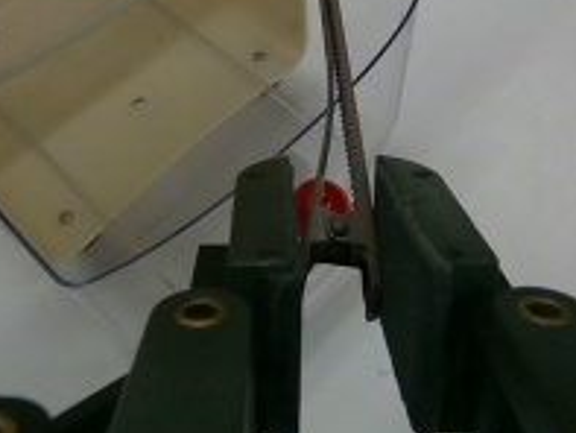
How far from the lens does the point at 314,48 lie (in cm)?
24.9

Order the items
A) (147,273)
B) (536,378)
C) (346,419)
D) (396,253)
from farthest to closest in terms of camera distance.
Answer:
(346,419), (147,273), (396,253), (536,378)

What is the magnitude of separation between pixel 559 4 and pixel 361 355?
0.18 metres

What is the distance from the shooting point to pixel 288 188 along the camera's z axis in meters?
0.10

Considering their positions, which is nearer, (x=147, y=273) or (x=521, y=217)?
(x=147, y=273)

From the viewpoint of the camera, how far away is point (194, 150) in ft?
0.76

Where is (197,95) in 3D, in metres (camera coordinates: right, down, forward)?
(-0.035, -0.047, 0.240)

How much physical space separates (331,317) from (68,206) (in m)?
0.10

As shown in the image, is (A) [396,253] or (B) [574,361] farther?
(A) [396,253]

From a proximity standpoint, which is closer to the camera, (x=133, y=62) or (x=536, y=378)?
(x=536, y=378)

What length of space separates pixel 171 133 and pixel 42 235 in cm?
5.7

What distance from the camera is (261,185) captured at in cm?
9.7

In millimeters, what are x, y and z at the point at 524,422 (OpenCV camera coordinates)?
(23, 20, 63)

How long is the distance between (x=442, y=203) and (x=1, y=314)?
18.5 cm

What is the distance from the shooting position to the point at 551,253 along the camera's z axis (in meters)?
0.23

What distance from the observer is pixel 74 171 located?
22.7 cm

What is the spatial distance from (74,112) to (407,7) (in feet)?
0.43

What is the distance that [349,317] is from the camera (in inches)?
8.60

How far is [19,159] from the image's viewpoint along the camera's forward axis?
230 mm

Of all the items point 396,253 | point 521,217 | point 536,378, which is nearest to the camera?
point 536,378

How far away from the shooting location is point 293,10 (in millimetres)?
230

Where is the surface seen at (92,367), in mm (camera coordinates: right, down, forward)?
(-65, 50, 215)
